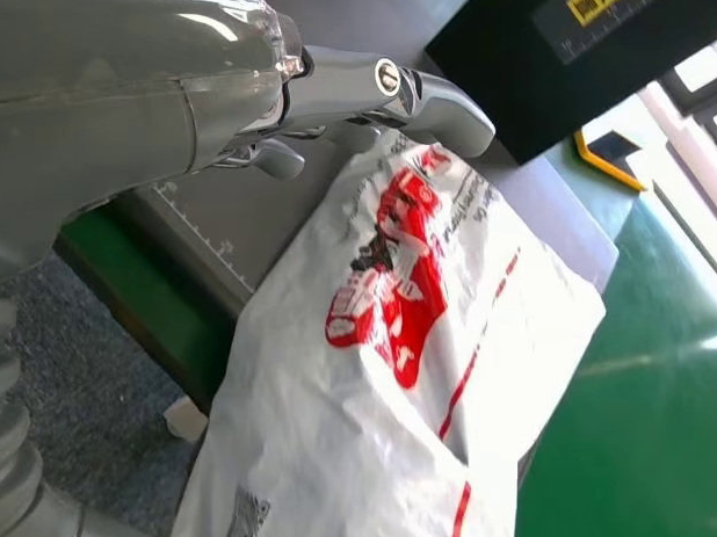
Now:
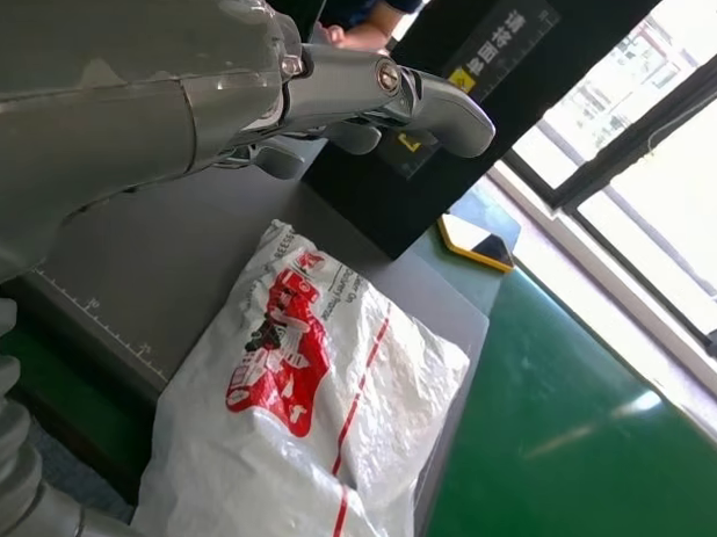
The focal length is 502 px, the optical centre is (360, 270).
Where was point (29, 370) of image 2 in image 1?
[102, 255]
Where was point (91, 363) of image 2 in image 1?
[169, 257]
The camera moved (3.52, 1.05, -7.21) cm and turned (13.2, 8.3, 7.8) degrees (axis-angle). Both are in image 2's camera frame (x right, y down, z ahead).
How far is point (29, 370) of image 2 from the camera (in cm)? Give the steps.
Match in image 1: (102, 255)
Lens distortion: small
With the camera's turn undone = (102, 255) rotated by (-13.2, -8.3, -7.8) degrees = (1, 422)
Shift in y = 422 − 370 = 52 px
Pixels from centre = 422 − 270 = 152 px
Depth = (focal length × move down − pixels from centre × move ahead) / shift = (502 × 1.05 − 152 × (-7.21)) / 52 = (527.1 − (-1095.92)) / 52 = 1623.02 / 52 = 31.2 cm
